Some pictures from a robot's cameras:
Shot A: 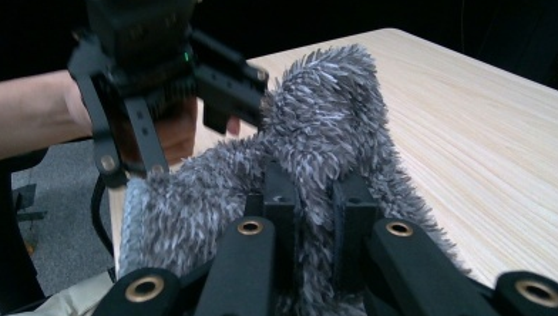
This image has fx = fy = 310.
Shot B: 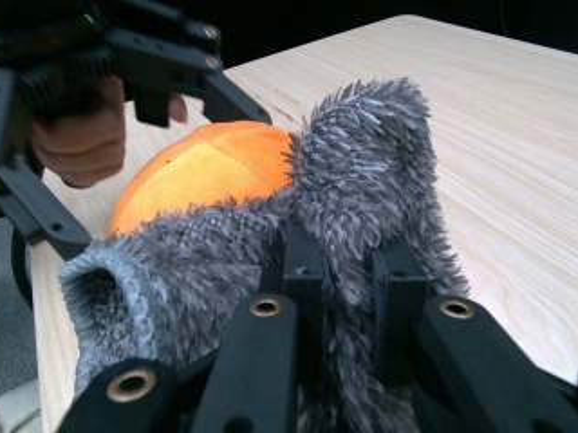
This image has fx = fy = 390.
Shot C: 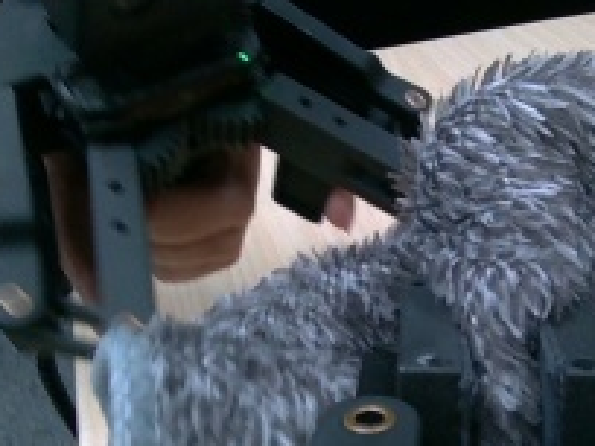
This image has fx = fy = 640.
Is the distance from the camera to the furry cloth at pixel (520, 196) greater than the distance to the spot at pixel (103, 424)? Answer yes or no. no
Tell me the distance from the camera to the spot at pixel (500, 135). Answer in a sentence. The spot at pixel (500, 135) has a depth from the camera of 9 centimeters.
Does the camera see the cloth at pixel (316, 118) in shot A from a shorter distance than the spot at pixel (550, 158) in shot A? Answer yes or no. yes
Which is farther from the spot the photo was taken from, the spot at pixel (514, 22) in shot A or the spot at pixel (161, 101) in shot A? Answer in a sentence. Comparing how far the spot at pixel (514, 22) in shot A and the spot at pixel (161, 101) in shot A are from the camera, the farther is the spot at pixel (514, 22) in shot A.
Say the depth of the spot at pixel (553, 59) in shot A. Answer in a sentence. The depth at the spot at pixel (553, 59) in shot A is 123 centimeters.
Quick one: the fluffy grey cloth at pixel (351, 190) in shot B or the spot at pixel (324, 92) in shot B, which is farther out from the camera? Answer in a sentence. Checking the spot at pixel (324, 92) in shot B against the fluffy grey cloth at pixel (351, 190) in shot B, the farther from the camera turns out to be the spot at pixel (324, 92) in shot B.
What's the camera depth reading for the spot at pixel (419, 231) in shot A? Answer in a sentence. The spot at pixel (419, 231) in shot A appears at a camera distance of 7 centimeters.
